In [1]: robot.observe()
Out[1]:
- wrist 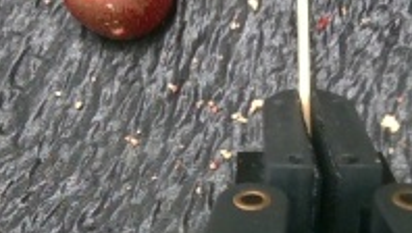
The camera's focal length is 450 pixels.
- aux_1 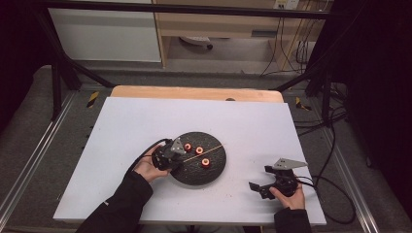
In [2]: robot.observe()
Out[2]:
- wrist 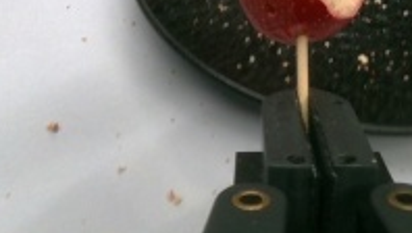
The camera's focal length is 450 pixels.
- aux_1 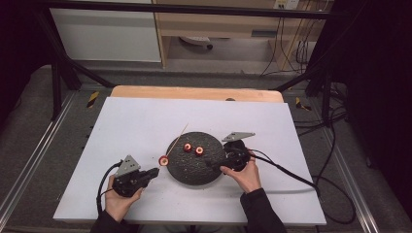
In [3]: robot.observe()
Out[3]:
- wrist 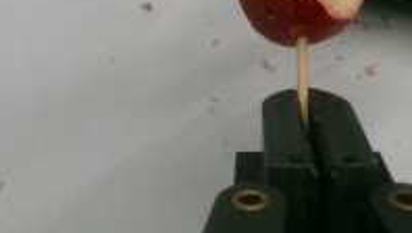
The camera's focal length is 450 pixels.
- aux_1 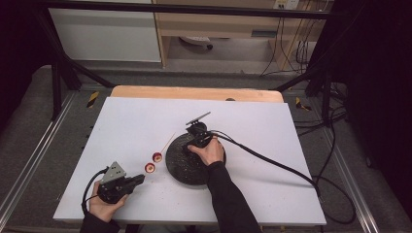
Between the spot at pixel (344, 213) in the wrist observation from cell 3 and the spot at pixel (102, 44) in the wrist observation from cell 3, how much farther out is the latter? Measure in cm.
9.6 centimetres more distance.
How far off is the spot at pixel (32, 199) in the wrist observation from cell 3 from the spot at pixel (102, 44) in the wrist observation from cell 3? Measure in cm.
Approximately 6.1 centimetres.
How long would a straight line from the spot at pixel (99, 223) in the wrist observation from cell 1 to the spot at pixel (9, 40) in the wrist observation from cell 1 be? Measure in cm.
5.8 centimetres
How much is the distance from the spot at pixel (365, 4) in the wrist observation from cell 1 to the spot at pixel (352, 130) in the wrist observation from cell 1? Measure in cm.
Around 5.3 centimetres, point to point.
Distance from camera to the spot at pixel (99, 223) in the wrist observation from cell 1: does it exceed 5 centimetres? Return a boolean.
true
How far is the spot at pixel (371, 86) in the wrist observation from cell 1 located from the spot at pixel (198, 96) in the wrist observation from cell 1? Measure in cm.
My estimate is 4.6 centimetres.
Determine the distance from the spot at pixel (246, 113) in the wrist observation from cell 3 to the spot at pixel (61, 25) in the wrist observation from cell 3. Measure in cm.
Somewhere around 7.8 centimetres.
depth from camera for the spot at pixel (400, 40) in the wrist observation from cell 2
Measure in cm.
About 20.2 centimetres.
